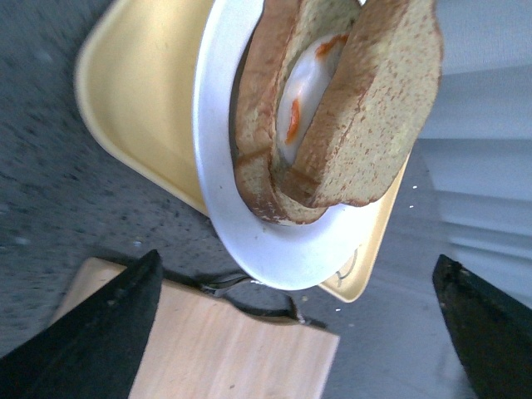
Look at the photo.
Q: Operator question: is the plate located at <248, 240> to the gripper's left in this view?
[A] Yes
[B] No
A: A
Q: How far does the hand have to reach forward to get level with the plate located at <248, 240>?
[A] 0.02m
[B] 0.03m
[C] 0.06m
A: C
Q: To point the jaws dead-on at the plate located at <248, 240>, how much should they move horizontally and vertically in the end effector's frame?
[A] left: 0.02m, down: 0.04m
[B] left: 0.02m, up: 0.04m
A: A
